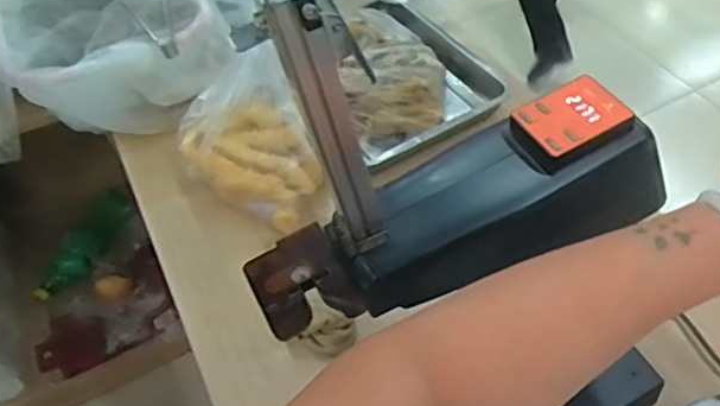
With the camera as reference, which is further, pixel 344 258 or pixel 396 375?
pixel 344 258

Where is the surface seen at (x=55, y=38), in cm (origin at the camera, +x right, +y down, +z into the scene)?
(-46.1, -25.5, 111.9)

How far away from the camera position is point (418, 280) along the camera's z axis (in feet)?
1.457

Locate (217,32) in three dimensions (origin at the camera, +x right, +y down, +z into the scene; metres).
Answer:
(-0.214, -0.266, 1.087)

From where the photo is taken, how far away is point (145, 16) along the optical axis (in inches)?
43.04

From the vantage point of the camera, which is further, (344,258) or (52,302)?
(52,302)

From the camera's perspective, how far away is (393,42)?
1098mm

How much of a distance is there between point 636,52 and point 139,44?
6.029ft

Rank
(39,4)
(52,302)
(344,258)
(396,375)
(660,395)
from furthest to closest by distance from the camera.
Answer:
(52,302)
(39,4)
(660,395)
(344,258)
(396,375)

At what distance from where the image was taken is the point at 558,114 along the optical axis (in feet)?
1.492

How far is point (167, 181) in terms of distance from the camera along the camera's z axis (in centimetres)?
100.2

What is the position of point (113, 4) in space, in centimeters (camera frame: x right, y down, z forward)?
(-38.9, -32.3, 115.6)

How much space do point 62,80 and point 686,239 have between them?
0.902 meters

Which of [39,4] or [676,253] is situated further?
[39,4]

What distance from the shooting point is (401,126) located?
3.305 feet

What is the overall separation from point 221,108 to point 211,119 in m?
0.020

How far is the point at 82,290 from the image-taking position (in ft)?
5.722

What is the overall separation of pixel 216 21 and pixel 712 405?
34.07 inches

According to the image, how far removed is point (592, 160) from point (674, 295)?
0.455 feet

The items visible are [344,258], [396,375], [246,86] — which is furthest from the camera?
[246,86]

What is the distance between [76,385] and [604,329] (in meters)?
1.533

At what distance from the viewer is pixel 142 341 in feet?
5.364

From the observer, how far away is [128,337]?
165.2cm
